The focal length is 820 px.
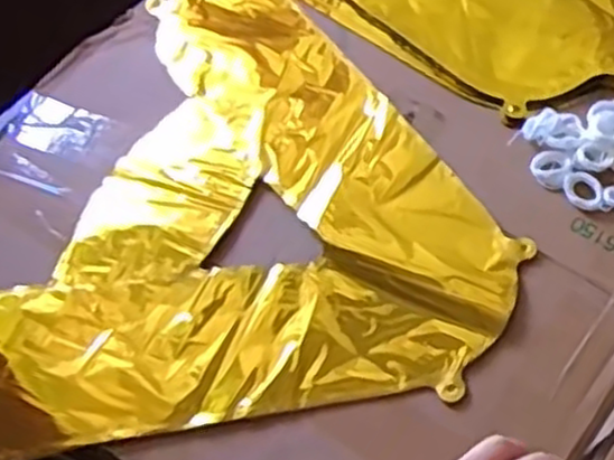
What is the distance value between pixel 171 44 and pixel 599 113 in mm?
333

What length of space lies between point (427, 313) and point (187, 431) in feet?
0.516

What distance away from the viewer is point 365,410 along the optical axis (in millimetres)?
490

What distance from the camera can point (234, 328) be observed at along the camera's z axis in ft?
1.737

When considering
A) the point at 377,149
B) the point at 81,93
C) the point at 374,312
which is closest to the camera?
the point at 374,312

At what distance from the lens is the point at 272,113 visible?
0.612 meters

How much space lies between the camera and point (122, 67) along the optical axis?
685mm

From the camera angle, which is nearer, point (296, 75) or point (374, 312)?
point (374, 312)

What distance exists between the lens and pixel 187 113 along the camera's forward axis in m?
0.635

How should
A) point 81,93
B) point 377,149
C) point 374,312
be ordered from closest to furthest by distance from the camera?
1. point 374,312
2. point 377,149
3. point 81,93

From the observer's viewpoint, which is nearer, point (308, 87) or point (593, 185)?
point (593, 185)

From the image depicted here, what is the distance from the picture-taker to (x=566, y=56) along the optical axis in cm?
58.8

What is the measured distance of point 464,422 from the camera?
0.475 meters

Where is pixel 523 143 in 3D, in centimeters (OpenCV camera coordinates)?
(15.2, -6.2, 56.0)

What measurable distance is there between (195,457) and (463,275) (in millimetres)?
193

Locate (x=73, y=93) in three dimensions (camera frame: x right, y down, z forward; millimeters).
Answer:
(-169, -102, 683)

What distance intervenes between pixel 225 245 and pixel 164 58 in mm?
182

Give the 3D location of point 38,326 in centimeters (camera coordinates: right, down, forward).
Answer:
(-15.8, 6.0, 55.1)

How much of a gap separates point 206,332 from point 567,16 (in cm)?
35.6

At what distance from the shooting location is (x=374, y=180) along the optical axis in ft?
1.844

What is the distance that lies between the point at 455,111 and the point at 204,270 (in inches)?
8.19

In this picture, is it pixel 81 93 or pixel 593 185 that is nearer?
pixel 593 185

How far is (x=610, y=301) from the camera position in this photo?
491 mm
